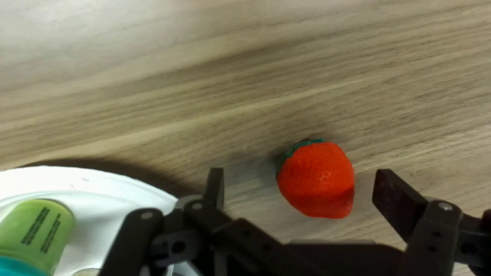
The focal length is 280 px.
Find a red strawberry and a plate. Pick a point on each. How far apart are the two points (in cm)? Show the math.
Red strawberry: pixel (316, 180), depth: about 15.2 cm
Plate: pixel (103, 206), depth: about 19.2 cm
Gap in the image plane: about 13.7 cm
Depth gap = 19.2 - 15.2 = 4.0 cm
Straight-line distance = sqrt(gap in the image plane^2 + depth gap^2) = sqrt(13.7^2 + 4.0^2) = 14.3 cm
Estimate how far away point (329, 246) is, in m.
0.09
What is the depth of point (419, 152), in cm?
19.8
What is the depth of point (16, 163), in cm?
18.0
